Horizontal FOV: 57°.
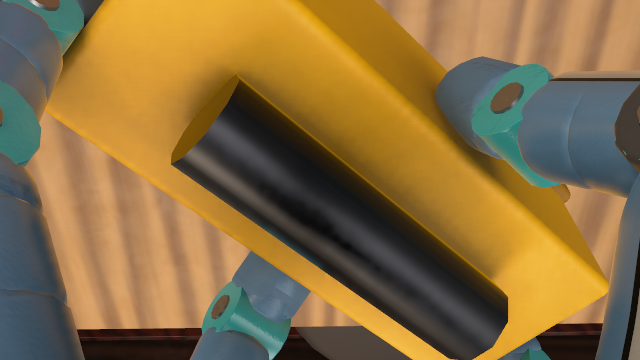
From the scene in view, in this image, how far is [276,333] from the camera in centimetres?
12.2

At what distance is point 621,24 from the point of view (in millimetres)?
476

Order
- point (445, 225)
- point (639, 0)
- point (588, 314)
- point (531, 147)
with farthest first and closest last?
point (588, 314) → point (639, 0) → point (445, 225) → point (531, 147)

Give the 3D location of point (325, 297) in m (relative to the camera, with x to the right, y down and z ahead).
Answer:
(0.001, 0.022, 0.113)

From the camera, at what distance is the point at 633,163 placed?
6.3cm

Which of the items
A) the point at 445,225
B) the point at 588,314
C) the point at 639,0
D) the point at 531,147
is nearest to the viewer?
the point at 531,147

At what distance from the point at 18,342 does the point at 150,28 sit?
5.0 centimetres

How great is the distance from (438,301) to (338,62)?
4.1 centimetres

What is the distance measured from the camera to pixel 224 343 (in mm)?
116

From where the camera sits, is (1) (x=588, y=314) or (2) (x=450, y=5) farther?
(1) (x=588, y=314)

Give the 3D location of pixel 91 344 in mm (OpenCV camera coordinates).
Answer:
(-500, 360, 1301)

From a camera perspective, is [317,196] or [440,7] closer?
[317,196]

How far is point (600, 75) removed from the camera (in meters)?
0.076

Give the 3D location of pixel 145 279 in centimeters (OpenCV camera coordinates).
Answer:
(-18.9, 10.8, 64.6)

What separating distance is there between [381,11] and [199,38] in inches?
1.99

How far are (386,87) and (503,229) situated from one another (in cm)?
3.4

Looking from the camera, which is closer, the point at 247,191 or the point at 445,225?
the point at 247,191

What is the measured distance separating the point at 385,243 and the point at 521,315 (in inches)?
1.65

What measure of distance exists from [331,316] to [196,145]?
61.7cm

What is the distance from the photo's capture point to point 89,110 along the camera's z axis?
9.1 cm

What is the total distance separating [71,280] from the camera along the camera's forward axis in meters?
0.648

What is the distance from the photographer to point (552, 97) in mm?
79

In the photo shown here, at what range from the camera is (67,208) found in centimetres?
59.1
